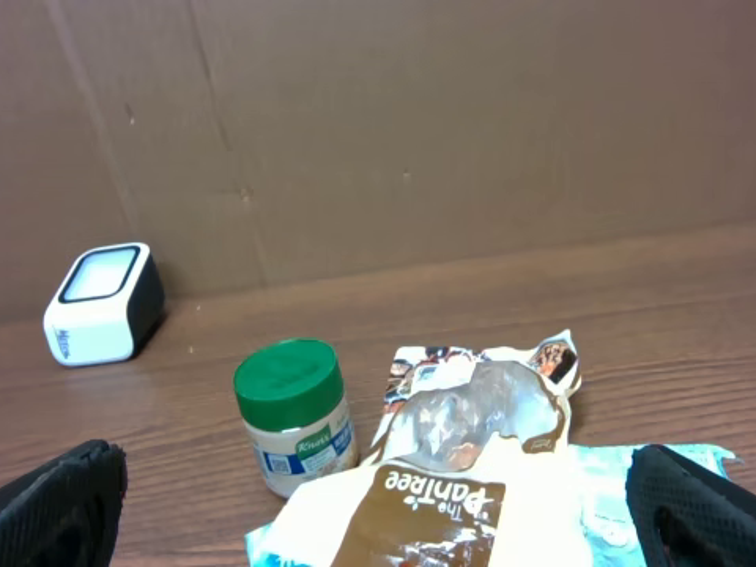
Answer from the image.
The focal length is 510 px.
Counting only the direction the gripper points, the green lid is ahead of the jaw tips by 7.1 inches.
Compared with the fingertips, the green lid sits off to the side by 2.3 inches to the left.
